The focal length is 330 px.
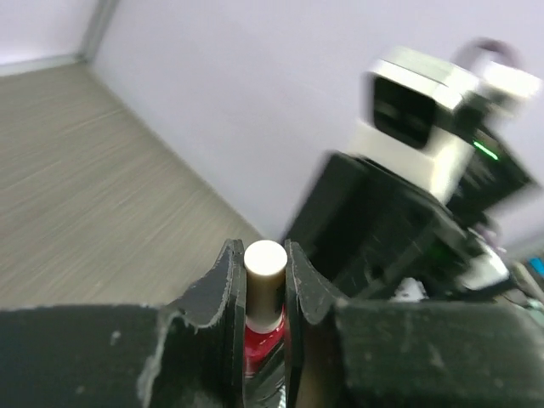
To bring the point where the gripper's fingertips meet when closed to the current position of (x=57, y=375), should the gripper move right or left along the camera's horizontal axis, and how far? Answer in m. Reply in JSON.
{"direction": "left", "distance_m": 0.016}

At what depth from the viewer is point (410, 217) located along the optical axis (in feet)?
0.535

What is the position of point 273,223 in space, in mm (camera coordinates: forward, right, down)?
(892, 1, 46)

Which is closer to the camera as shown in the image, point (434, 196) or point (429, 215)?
point (429, 215)

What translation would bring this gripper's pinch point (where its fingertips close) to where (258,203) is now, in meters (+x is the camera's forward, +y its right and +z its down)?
(0.729, -0.033, -0.024)

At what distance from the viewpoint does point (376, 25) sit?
607mm

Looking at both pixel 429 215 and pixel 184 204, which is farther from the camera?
pixel 184 204

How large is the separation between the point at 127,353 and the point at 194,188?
0.796m

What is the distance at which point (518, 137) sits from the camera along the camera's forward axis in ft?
2.031

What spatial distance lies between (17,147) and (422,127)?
66.4 cm

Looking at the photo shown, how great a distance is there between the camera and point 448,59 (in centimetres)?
59.9

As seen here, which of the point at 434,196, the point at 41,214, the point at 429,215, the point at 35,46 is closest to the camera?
the point at 429,215

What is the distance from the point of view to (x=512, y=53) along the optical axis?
1.850ft

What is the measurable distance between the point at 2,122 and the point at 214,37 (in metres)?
0.431

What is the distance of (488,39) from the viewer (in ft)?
1.857

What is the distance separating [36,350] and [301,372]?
0.152 feet

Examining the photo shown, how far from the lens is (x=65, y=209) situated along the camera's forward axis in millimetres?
571

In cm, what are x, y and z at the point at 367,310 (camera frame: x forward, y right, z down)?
(3.4, 1.0, 1.1)

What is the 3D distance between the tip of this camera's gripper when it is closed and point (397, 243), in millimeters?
66

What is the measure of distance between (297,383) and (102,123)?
0.791 metres

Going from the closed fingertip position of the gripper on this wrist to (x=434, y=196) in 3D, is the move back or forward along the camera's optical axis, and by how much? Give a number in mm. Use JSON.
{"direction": "forward", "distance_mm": 32}

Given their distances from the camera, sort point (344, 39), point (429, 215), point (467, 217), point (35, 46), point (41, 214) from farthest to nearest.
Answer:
point (35, 46)
point (344, 39)
point (41, 214)
point (467, 217)
point (429, 215)

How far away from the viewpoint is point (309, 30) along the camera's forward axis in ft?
2.117

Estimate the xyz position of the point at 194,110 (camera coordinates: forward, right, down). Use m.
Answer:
(0.806, -0.190, -0.232)

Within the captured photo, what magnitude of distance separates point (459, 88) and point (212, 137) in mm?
724

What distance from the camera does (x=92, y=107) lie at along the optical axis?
73.3 cm
